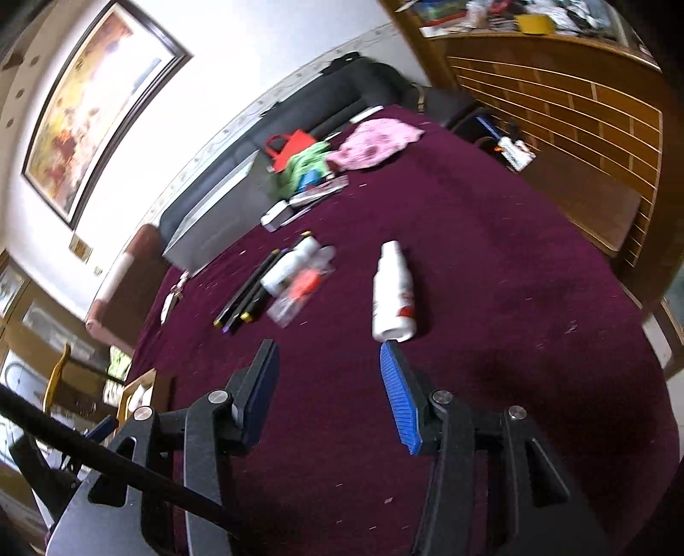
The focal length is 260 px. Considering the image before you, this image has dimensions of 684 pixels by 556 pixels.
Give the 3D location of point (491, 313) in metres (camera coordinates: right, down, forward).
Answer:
(0.120, 0.024, 0.167)

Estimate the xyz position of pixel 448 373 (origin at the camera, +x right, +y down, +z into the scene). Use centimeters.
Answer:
(8.4, 6.4, 16.4)

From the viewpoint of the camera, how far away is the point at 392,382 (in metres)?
0.095

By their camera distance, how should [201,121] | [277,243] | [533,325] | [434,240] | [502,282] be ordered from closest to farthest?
[533,325], [502,282], [434,240], [277,243], [201,121]

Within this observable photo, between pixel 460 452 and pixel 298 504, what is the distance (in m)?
0.183

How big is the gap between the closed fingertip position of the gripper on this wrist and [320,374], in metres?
0.109

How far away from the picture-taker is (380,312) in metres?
0.200

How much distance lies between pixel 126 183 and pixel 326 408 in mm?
2147

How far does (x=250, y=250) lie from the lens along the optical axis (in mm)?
467

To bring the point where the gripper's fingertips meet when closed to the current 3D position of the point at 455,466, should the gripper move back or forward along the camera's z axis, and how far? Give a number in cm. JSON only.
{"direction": "back", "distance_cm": 8.3}

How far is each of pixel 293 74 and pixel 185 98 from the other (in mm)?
698

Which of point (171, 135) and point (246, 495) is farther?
point (171, 135)

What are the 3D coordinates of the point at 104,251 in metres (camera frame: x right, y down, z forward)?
(-2.094, -0.277, 1.782)

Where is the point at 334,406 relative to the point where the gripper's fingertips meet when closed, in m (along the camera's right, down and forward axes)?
(0.004, 0.066, 0.070)

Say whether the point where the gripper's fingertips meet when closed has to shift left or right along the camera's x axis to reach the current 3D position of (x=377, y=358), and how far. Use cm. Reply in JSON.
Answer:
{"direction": "right", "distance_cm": 3.8}

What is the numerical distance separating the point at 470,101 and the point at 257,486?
1260 mm

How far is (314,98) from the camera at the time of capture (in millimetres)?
1180

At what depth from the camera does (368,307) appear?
0.792ft

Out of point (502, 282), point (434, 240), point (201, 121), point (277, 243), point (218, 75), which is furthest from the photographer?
point (201, 121)

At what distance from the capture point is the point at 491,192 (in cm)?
22.0

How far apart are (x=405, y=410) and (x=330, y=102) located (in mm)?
1490

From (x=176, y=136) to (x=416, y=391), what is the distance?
6.277 ft

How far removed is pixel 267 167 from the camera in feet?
1.804

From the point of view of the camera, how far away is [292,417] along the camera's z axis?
0.215 meters

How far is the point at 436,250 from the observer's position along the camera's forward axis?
231mm

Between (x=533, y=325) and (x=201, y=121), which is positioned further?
(x=201, y=121)
